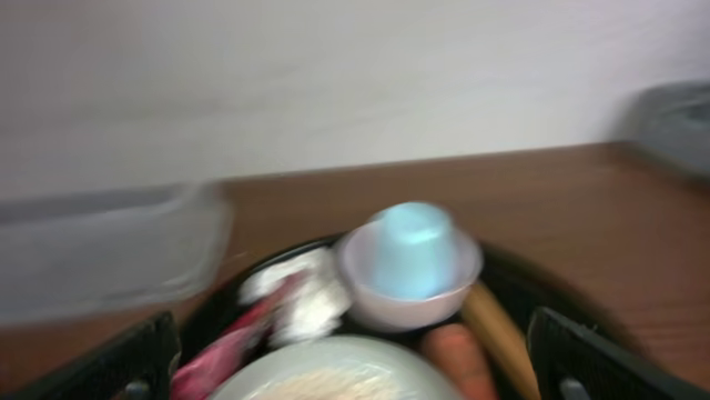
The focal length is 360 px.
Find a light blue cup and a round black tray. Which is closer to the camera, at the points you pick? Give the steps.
Light blue cup: pixel (415, 246), depth ≈ 27.8 cm
Round black tray: pixel (526, 289), depth ≈ 34.2 cm
Compare the depths: 27.8 < 34.2
Closer to the camera: light blue cup
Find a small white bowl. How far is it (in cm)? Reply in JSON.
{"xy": [391, 315], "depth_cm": 29.7}
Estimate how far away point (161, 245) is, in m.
0.437
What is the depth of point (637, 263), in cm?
37.0
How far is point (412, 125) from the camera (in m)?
0.607
